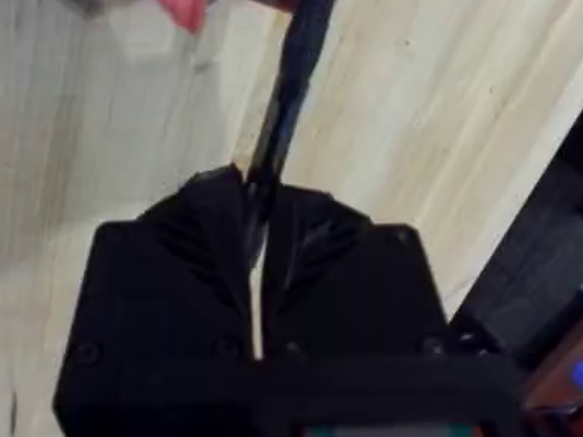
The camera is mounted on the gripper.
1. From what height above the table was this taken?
Approx. 24.8 cm.
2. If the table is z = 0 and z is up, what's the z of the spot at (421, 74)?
Approx. 0.0 cm.
